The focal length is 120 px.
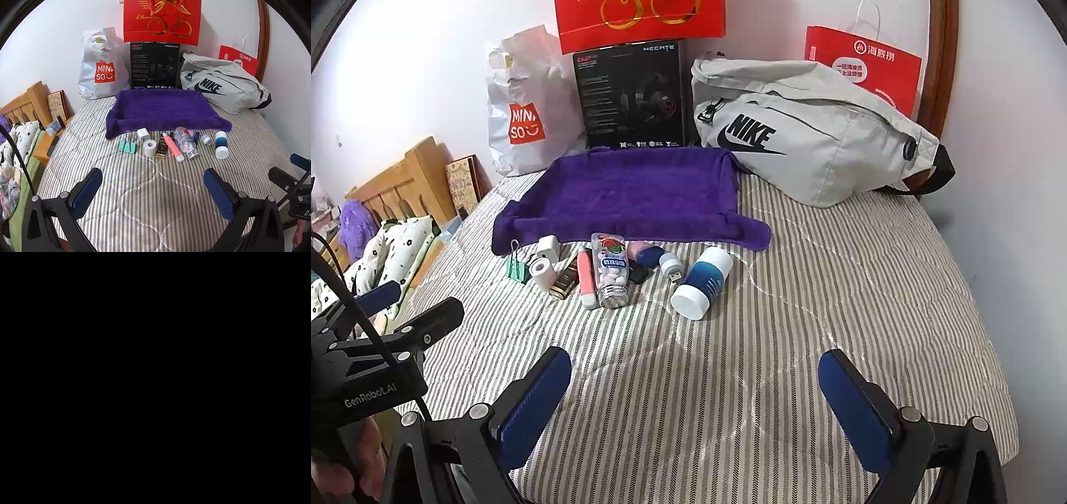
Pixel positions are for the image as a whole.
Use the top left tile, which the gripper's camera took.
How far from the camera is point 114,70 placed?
41.4cm

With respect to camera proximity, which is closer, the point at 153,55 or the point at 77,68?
the point at 153,55

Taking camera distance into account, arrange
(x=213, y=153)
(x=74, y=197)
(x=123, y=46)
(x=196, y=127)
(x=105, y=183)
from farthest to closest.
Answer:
1. (x=123, y=46)
2. (x=196, y=127)
3. (x=213, y=153)
4. (x=105, y=183)
5. (x=74, y=197)

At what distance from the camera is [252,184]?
0.209m

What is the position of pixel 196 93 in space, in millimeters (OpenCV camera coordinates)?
(175, -141, 484)

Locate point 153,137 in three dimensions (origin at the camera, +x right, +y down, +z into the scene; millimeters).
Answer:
(-7, 32, 334)

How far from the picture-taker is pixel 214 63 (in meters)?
0.423

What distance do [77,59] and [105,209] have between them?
2.380 feet

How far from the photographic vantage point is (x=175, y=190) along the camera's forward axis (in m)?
0.218

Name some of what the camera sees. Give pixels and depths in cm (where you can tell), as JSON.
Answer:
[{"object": "small dark bottle", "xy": [161, 147], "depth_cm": 29.3}, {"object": "pink tube", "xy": [173, 147], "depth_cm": 28.6}, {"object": "Miniso bag", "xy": [99, 64], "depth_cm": 39.8}, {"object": "black box", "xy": [154, 65], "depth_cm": 48.6}, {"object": "red gift bag", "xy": [162, 19]}, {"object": "wooden headboard", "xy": [23, 104]}]

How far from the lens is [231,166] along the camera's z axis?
0.253m

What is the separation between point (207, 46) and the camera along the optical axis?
488 mm

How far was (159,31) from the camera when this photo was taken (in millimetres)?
377

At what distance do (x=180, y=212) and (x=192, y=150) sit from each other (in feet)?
0.466

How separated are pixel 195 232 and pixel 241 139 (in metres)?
0.321

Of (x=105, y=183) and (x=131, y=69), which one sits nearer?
(x=105, y=183)

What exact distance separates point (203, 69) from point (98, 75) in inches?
17.56

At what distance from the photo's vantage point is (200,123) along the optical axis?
344mm
